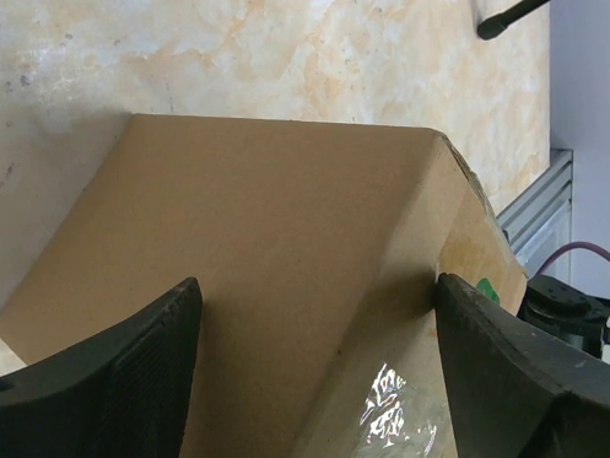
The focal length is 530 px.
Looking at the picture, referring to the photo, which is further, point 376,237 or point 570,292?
point 570,292

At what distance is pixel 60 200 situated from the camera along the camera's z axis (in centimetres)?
24.9

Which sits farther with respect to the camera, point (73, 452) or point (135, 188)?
point (135, 188)

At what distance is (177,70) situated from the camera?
27.8 centimetres

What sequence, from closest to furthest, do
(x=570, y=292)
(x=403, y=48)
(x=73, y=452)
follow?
(x=73, y=452), (x=403, y=48), (x=570, y=292)

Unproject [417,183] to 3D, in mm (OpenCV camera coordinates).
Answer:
(29, -12, 136)

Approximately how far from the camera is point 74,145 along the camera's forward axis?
0.248 metres

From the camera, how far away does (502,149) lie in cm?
56.7

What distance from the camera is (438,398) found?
0.162 meters

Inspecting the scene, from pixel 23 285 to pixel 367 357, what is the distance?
0.177m

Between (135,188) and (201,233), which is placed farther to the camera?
(135,188)

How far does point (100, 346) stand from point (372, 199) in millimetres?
75

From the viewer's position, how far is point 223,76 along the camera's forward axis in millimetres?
299

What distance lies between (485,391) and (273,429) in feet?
0.157

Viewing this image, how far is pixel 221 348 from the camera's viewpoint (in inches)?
5.59

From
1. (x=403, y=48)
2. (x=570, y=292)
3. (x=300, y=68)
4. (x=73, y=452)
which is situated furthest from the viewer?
(x=570, y=292)

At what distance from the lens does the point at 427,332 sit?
0.490ft

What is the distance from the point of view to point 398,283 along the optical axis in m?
0.135

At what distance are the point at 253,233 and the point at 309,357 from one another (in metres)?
0.048

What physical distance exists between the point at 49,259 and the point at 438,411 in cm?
17.6

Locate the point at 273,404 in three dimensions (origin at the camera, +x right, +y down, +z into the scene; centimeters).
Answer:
(-0.7, 4.1, 12.4)

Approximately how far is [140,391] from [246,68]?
244 millimetres

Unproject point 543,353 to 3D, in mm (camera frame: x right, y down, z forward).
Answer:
(41, 21, 90)
